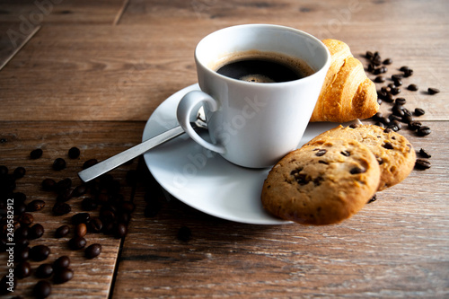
Hey, how wide's the white coffee cup? [cm] Reply in plain English.

Probably around 8.8 cm.

What's the depth to the metal spoon? [cm] Reply in plain English.

Somewhere near 34.3 cm.

checking depth order, the white coffee cup or the croissant nearer the camera? Reply in plain English.

Should be the white coffee cup.

